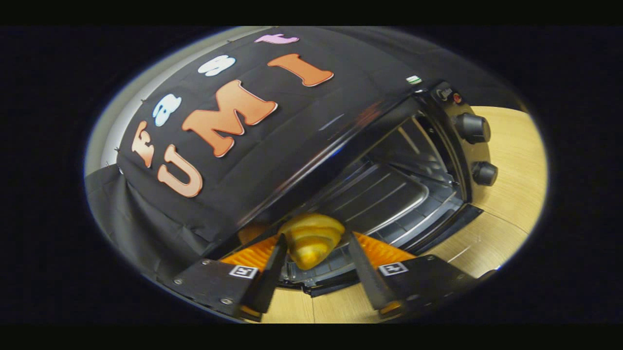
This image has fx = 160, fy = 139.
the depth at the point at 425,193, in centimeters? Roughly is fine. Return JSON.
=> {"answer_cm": 18}
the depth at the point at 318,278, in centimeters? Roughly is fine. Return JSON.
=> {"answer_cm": 20}
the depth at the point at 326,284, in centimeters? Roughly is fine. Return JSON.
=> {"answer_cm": 20}
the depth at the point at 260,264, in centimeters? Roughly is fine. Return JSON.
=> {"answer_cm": 9}
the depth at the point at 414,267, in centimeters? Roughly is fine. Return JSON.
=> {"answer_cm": 6}
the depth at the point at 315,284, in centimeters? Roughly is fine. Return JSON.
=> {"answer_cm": 20}
